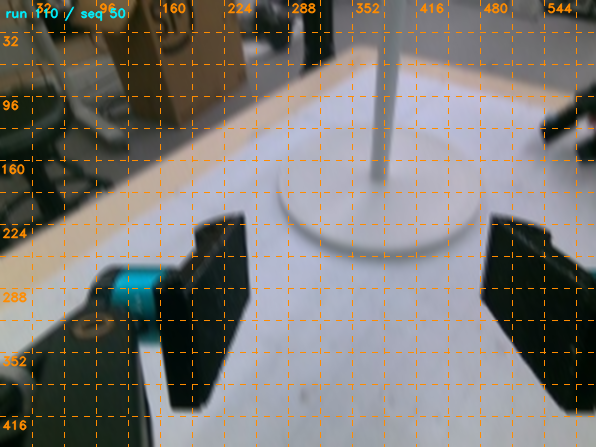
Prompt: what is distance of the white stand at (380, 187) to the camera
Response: Around 16.0 inches.

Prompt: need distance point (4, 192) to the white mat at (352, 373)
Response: Around 65.1 inches.

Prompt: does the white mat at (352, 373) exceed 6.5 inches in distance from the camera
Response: Yes.

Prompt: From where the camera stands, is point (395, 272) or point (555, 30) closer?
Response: Point (395, 272).

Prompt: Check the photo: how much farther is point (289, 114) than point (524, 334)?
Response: Around 19.4 inches.

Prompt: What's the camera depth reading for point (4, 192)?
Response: Around 59.6 inches.

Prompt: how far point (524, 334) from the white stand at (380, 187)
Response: Around 13.0 inches.

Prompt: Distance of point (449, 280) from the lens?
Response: Around 13.0 inches.

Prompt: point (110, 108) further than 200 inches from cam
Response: No.

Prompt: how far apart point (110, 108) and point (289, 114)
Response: Around 65.5 inches.

